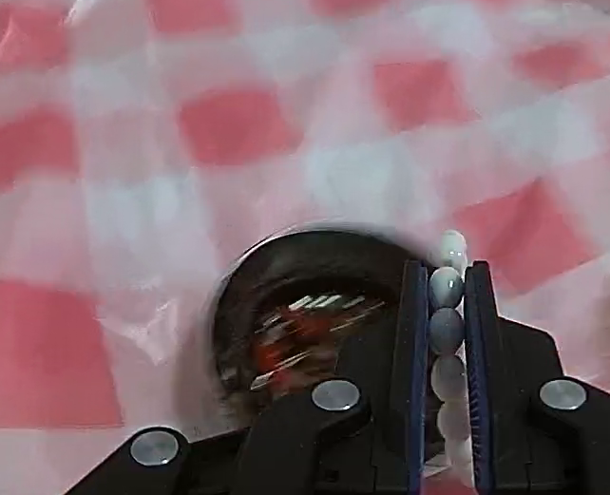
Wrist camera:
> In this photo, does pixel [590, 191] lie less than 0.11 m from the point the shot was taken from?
no
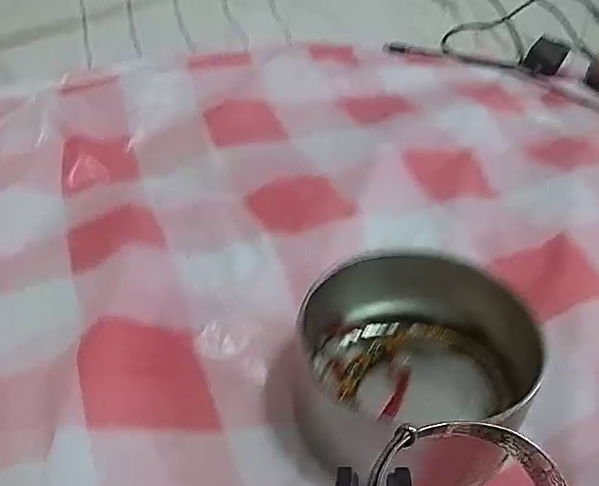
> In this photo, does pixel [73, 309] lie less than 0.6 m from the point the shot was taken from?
yes
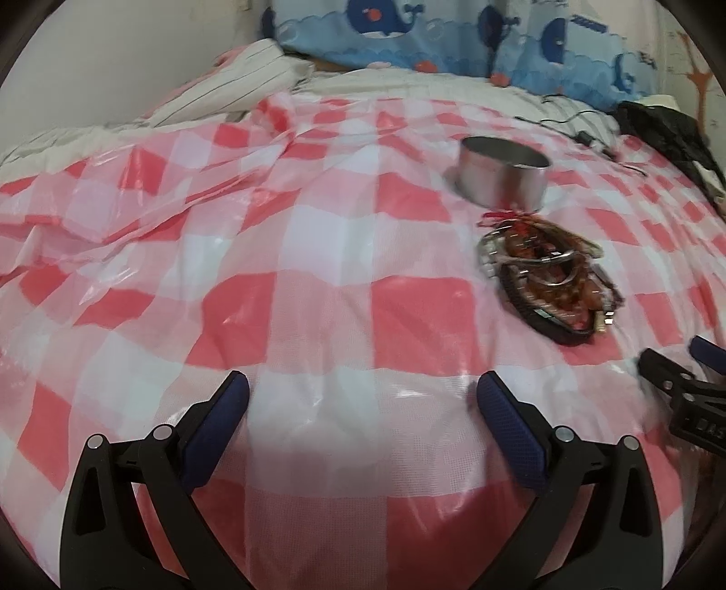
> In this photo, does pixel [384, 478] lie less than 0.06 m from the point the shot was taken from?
no
